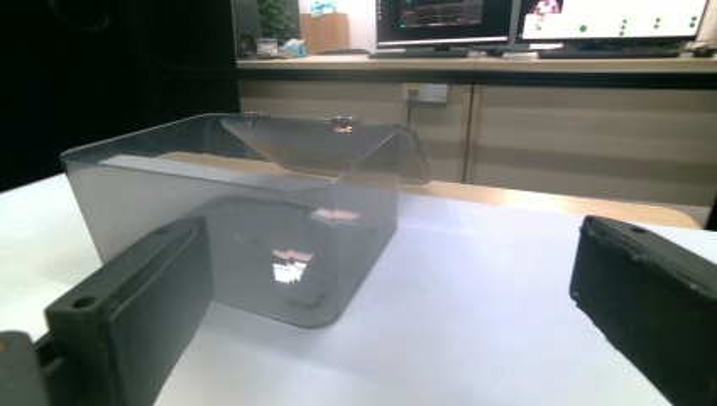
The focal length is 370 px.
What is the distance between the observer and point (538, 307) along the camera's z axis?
0.25 m

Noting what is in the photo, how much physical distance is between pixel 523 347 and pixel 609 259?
167 mm

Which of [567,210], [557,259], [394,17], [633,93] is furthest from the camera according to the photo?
[394,17]

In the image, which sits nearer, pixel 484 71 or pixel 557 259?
pixel 557 259

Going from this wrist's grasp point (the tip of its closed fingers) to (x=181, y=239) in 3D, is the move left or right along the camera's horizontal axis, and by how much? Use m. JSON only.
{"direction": "left", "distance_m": 0.046}

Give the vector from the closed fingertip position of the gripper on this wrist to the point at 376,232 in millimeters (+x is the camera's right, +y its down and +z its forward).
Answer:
(6, 18, 179)

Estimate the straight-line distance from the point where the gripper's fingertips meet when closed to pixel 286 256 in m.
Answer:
0.13

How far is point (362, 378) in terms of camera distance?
0.20 metres

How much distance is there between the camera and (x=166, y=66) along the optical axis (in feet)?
4.61

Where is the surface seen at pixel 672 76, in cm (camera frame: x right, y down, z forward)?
(75.4, -30.0, 87.5)

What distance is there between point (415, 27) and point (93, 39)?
1.29 m

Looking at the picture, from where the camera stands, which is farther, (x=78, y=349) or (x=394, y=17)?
(x=394, y=17)

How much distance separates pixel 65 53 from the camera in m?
1.25

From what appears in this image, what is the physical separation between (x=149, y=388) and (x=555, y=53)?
1.74 meters

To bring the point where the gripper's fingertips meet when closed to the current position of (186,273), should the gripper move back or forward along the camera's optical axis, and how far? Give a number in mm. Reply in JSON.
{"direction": "back", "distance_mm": 35}

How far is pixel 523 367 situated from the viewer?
205mm

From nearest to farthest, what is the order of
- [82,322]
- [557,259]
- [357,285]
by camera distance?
[82,322]
[357,285]
[557,259]

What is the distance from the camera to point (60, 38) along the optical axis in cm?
123.0

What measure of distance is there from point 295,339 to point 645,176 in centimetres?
152.9

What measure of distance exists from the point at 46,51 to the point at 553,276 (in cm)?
159.8

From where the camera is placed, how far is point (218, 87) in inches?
53.68

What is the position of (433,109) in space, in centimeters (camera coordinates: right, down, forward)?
(30.1, -36.8, 145.2)

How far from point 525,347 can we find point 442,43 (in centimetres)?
169.3

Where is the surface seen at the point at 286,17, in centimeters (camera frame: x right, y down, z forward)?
(-79.3, -205.7, 408.1)

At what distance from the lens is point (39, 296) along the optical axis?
0.28 m

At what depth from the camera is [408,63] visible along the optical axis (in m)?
1.42
